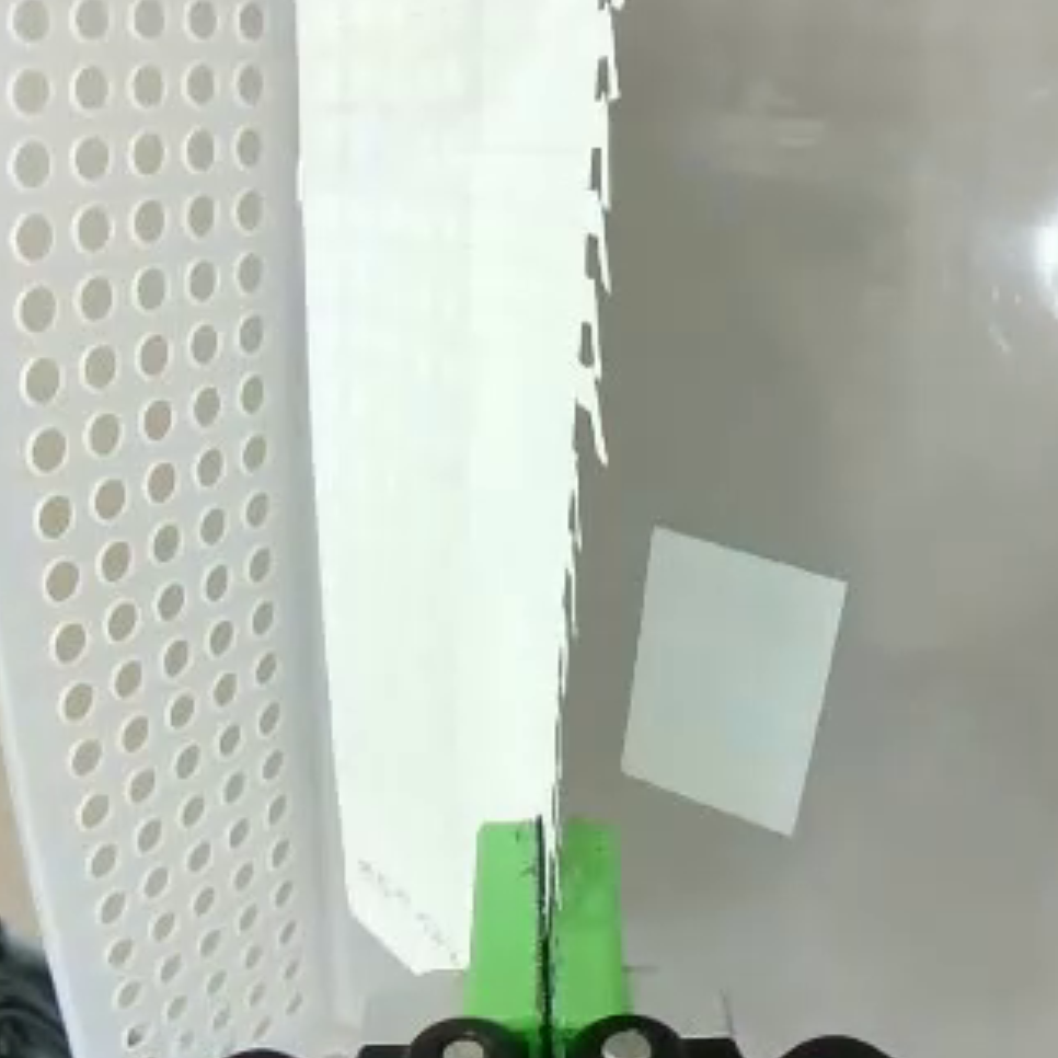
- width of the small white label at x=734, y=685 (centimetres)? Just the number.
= 3.4
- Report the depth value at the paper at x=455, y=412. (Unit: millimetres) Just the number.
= 209
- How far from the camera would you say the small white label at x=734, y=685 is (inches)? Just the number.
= 8.1
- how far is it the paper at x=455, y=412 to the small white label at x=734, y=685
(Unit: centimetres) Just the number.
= 6.8
